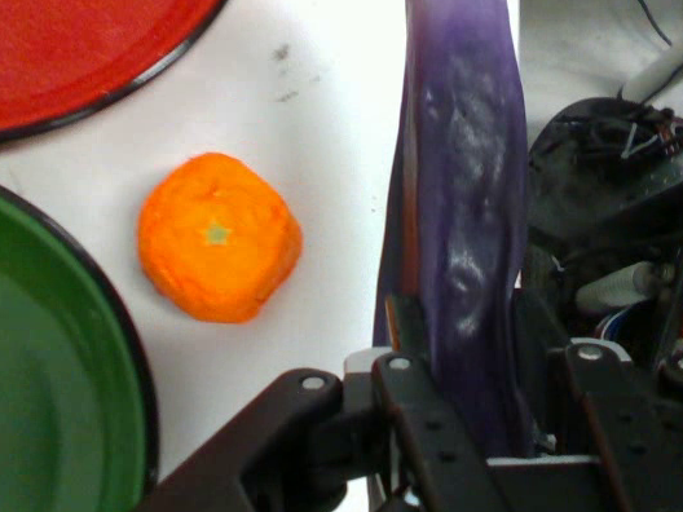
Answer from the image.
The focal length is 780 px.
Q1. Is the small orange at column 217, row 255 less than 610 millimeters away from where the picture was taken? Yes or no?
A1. yes

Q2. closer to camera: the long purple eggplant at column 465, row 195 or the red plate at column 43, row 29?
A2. long purple eggplant

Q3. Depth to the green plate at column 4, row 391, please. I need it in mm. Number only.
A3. 292

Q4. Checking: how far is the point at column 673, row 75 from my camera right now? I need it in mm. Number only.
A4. 842

